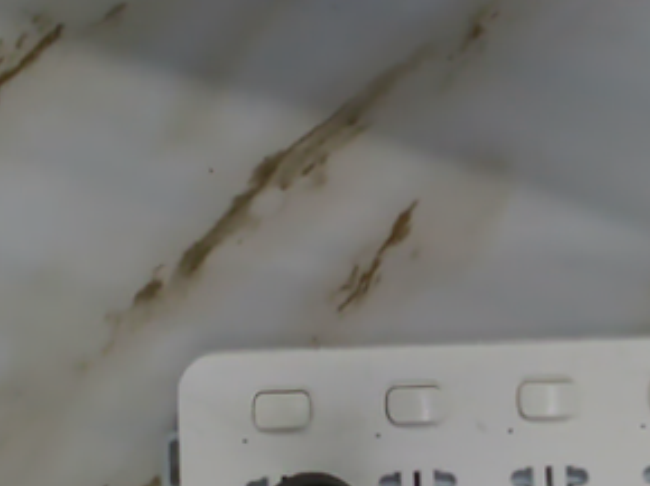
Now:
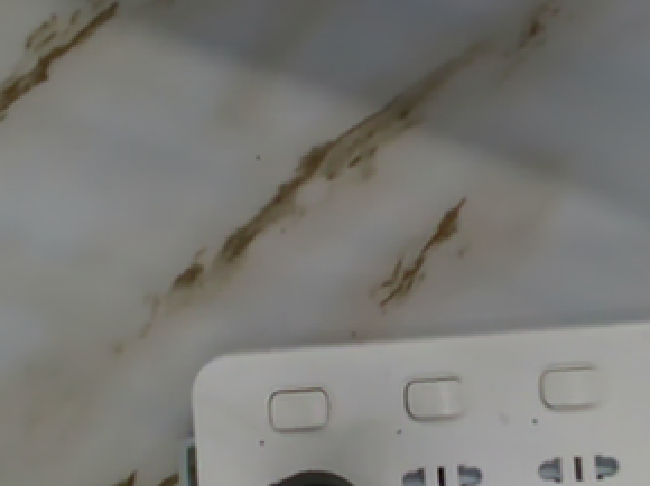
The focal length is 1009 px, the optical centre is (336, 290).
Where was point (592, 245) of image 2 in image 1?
[542, 240]
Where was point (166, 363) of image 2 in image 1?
[132, 378]
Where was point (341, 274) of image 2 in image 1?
[299, 281]
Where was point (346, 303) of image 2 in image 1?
[305, 309]
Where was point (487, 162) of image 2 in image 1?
[436, 164]
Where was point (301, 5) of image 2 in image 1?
[245, 18]
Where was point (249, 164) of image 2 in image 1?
[203, 178]
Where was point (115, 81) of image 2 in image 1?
[65, 102]
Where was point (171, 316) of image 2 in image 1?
[134, 332]
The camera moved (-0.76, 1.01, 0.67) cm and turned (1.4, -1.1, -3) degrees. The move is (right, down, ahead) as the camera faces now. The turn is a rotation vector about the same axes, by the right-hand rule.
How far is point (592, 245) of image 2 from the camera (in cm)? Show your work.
Match in image 1: (542, 240)
Lens distortion: small
Corrected for the turn = (542, 240) rotated by (-1.4, 1.1, 3) degrees = (564, 276)
Disparity in y = 276 − 245 = 31 px
Pixels from centre = 276 − 290 = -14 px
Depth = (focal length × move down − pixels from centre × move ahead) ÷ disparity = (1009 × 1.01 − (-14) × 0.67) ÷ 31 = (1019.09 − (-9.38)) ÷ 31 = 1028.47 ÷ 31 = 33.2 cm
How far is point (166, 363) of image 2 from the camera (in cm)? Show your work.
Match in image 1: (132, 378)
Lens distortion: small
Corrected for the turn = (132, 378) rotated by (-1.4, 1.1, 3) degrees = (147, 392)
Disparity in y = 392 − 363 = 29 px
Pixels from centre = 392 − 290 = 102 px
Depth = (focal length × move down − pixels from centre × move ahead) ÷ disparity = (1009 × 1.01 − 102 × 0.67) ÷ 29 = (1019.09 − 68.34) ÷ 29 = 950.75 ÷ 29 = 32.8 cm
